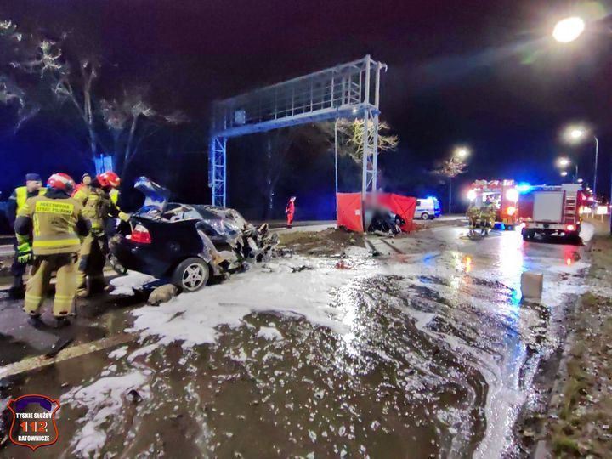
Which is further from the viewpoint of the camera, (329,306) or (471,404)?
(329,306)

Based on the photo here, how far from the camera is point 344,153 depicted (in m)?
30.0

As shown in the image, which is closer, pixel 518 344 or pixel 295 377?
pixel 295 377

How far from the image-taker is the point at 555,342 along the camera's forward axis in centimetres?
409

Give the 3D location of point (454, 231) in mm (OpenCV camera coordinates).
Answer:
(7738, 111, 18312)

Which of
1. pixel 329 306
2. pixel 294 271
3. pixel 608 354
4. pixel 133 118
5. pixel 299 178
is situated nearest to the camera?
pixel 608 354

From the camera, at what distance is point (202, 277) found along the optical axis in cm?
561

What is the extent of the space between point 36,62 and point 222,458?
21320mm

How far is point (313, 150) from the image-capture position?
3306cm

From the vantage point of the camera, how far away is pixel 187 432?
95.0 inches

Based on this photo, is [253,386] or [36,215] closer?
[253,386]

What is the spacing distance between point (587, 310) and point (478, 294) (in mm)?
1481

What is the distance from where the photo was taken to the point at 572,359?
11.8 ft

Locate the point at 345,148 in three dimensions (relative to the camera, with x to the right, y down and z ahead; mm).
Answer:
(3410, -7002, 30281)

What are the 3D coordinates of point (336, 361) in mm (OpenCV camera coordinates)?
(299, 1308, 3473)

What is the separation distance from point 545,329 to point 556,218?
12.4 meters

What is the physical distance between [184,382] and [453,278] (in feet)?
19.6

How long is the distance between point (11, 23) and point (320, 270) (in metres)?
18.4

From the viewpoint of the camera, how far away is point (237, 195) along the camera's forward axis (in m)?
31.4

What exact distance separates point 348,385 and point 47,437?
2.22 metres

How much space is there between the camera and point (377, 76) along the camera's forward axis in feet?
52.9

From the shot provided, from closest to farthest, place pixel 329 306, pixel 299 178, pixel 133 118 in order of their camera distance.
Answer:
pixel 329 306 < pixel 133 118 < pixel 299 178

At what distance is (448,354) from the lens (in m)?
3.74
